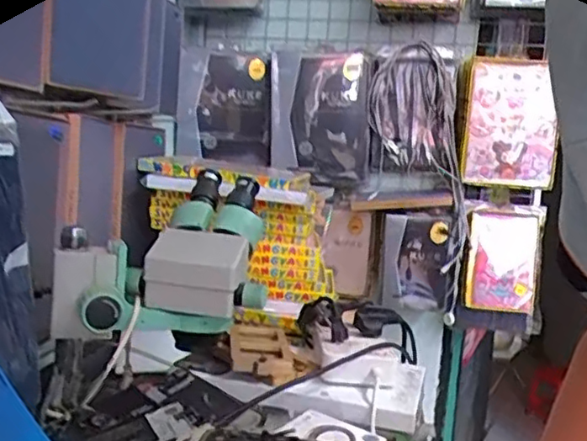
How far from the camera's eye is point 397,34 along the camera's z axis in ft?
4.694

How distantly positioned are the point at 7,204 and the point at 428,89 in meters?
1.068

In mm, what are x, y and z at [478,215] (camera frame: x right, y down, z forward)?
(405, -10, 1376)

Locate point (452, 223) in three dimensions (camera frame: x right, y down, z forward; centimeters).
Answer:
(35.1, 0.6, 138.2)

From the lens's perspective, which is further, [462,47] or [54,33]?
[462,47]

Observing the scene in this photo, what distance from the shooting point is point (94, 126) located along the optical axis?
880 mm

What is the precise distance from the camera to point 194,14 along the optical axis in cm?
141.1

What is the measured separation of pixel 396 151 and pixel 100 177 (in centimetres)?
73.0

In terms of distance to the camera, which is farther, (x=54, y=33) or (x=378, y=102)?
(x=378, y=102)

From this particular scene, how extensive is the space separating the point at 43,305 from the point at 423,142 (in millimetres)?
941

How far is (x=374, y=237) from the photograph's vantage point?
139.9 centimetres

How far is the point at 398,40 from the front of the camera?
4.680 feet

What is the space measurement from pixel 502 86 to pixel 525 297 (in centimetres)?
46.4

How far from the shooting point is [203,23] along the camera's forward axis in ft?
4.787

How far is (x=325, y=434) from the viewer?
692mm

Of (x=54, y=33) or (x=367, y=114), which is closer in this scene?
(x=54, y=33)

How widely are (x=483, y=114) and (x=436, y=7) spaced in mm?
241

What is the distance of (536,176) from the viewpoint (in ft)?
4.319

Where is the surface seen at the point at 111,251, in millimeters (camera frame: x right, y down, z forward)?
(-218, 37, 753)

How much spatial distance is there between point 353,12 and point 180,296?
969 mm

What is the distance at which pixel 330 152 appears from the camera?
152.3cm
